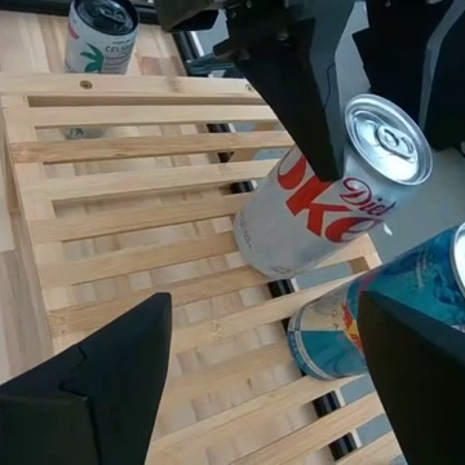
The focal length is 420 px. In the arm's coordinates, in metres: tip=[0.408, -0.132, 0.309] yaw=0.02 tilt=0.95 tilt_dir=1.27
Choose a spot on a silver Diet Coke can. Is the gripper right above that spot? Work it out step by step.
Silver Diet Coke can: pixel (331, 194)
Where the gripper would land: (99, 423)
Gap right in the picture ≈ 0.060 m
Gap up in the picture ≈ 0.080 m
Picture right, in the arm's axes = (cos(yaw), sin(yaw)) = (cos(0.02), sin(0.02)) = (1.000, 0.020)
Picture up, in the arm's axes = (-sin(yaw), cos(yaw)) = (-0.020, 1.000)
Move = gap right × picture right + gap up × picture up = 0.060 × (1.000, 0.020) + 0.080 × (-0.020, 1.000) = (0.058, 0.081) m
Goal = tip + move = (0.408, -0.132) + (0.058, 0.081) = (0.466, -0.051) m
Length of the move = √(0.058² + 0.081²) = 0.100 m
Lined up (within 0.02 m)? 0.100 ≥ 0.02, so no
